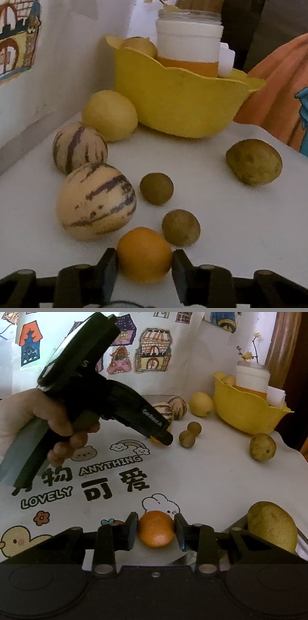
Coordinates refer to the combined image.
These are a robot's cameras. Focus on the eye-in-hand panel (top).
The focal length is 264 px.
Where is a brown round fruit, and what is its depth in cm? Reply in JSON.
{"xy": [180, 228], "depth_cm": 18.5}
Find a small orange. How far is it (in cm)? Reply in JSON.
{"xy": [144, 254], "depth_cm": 14.6}
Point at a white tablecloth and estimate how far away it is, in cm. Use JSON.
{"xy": [266, 223], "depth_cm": 24.1}
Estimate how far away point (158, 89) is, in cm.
26.6
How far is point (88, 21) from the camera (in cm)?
24.6
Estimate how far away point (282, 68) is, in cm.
54.4
